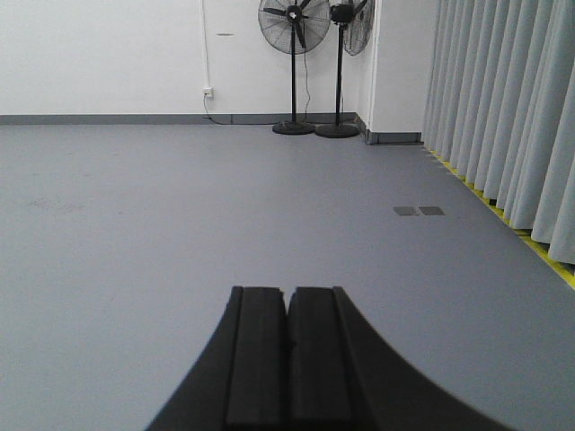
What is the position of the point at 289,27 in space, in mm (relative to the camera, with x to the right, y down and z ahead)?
(14, -1472, 3756)

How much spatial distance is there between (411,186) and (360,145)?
0.88m

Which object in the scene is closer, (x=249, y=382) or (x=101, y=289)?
(x=249, y=382)

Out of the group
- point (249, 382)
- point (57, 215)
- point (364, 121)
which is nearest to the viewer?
point (249, 382)

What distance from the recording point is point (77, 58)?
395.5cm

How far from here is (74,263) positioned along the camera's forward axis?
6.211 ft

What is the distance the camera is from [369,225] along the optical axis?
2201 millimetres

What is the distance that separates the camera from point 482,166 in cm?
240.1

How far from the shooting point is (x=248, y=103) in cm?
407.9

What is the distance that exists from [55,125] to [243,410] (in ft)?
15.28

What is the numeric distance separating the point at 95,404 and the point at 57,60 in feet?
11.86

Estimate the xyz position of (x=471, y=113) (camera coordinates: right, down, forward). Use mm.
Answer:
(1037, -505, 2545)

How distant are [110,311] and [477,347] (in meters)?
1.24

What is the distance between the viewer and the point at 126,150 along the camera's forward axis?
11.133 ft

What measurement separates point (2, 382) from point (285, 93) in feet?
10.59

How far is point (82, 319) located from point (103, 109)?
303.4cm

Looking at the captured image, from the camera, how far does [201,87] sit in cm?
403.3

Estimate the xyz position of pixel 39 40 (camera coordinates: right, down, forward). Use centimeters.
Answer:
(-215.4, -140.8, 390.2)

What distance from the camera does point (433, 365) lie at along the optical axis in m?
1.35

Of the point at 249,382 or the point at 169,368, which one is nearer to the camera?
the point at 249,382

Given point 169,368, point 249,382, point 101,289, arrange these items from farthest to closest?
point 101,289, point 169,368, point 249,382

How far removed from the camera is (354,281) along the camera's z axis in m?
1.75

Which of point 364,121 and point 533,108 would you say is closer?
point 533,108
